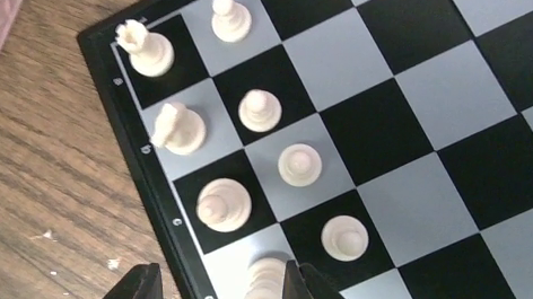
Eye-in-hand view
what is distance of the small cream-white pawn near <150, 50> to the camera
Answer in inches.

Somewhere near 6.7 in.

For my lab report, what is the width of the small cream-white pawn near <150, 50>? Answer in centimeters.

It measures about 1.6 cm.

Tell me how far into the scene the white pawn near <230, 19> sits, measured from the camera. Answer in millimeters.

About 167 mm from the camera.

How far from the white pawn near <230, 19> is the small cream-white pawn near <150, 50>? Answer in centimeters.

That's roughly 3.3 cm.

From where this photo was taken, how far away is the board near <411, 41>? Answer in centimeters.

It's roughly 16.7 cm from the lens.

